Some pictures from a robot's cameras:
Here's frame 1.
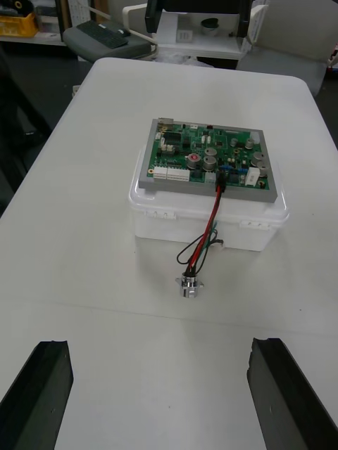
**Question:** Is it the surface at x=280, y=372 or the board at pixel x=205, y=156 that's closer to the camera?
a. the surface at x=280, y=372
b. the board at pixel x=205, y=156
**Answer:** a

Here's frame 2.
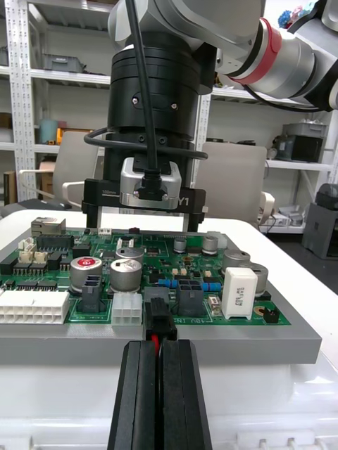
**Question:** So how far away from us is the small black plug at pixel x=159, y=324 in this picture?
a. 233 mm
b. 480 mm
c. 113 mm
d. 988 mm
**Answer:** c

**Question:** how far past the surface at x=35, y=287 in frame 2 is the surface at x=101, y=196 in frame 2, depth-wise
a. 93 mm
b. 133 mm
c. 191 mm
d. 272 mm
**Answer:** a

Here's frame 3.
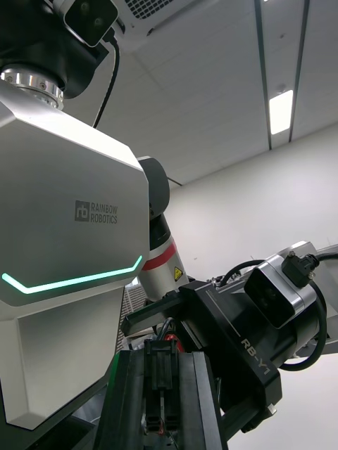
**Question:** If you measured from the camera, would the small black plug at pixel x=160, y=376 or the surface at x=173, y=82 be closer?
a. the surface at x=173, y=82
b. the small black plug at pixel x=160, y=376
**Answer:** b

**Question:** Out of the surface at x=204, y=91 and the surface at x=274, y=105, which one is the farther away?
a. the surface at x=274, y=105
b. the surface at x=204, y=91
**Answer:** a

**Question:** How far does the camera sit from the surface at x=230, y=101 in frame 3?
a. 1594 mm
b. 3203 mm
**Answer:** b

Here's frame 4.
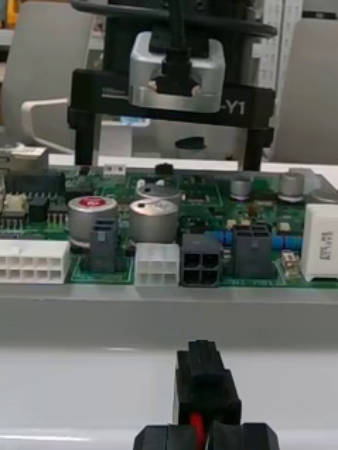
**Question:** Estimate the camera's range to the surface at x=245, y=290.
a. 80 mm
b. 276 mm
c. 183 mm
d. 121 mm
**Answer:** c

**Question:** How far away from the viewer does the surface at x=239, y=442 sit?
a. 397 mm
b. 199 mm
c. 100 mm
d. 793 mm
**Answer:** c

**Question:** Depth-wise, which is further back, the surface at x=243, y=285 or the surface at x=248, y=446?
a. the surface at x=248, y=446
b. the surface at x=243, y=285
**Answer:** b

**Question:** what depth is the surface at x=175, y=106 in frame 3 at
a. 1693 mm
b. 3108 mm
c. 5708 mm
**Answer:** b

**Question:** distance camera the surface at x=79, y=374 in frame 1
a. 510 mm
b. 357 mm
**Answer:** b

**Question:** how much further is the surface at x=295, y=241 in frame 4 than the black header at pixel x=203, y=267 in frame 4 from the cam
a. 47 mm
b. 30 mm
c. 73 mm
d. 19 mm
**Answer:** b

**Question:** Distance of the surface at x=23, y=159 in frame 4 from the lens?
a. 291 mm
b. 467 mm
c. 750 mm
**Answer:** a

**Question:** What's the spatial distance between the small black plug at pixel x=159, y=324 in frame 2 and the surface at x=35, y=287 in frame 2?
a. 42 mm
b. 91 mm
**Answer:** b

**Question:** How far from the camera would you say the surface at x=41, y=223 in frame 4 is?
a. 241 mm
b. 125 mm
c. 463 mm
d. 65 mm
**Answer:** a

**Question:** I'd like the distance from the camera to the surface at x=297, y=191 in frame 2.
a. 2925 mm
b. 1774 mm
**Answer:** a

